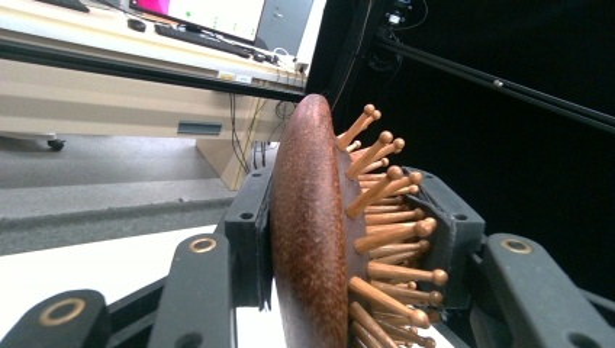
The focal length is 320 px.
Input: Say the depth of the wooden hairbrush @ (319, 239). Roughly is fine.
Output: Approx. 7 cm
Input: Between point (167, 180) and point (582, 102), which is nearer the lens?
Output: Point (582, 102)
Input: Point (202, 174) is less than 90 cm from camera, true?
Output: No
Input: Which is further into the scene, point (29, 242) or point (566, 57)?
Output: Point (29, 242)
